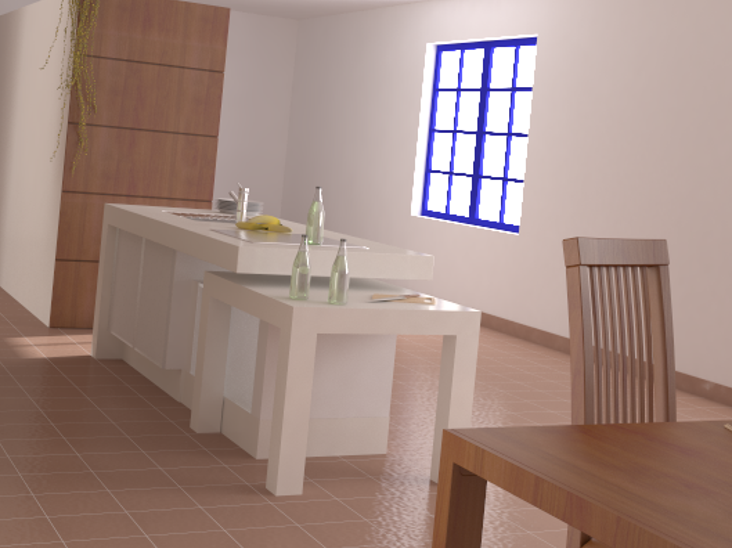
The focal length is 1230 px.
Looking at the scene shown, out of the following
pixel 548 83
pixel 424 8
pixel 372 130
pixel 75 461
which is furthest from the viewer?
pixel 372 130

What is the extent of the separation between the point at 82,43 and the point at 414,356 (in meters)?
2.68

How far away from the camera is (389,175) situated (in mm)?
10605

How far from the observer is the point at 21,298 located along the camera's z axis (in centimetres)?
827

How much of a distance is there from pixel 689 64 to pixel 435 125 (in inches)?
134

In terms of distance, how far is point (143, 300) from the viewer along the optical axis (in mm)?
5947

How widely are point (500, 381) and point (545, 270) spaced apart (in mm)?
1697

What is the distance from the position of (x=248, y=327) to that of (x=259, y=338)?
0.45 ft

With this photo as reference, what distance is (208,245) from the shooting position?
495 centimetres

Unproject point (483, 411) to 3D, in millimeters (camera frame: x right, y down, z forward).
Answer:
(569, 661, 5956)

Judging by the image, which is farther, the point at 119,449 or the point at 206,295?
the point at 206,295

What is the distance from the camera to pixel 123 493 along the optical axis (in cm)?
420

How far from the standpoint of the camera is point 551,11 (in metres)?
8.36

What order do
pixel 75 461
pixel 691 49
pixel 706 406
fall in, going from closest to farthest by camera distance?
pixel 75 461 → pixel 706 406 → pixel 691 49

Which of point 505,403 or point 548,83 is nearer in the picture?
point 505,403

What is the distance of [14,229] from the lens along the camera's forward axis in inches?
342

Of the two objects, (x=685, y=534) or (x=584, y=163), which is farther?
(x=584, y=163)

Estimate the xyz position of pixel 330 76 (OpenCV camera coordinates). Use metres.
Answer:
(-0.35, -1.92, 11.90)

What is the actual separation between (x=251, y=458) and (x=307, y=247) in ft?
2.72

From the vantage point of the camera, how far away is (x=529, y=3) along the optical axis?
8.63 metres

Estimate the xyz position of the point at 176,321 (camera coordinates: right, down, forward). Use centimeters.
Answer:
(-84, 21, 560)

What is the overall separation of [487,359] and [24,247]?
10.3ft

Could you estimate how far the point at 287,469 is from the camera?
14.1 ft
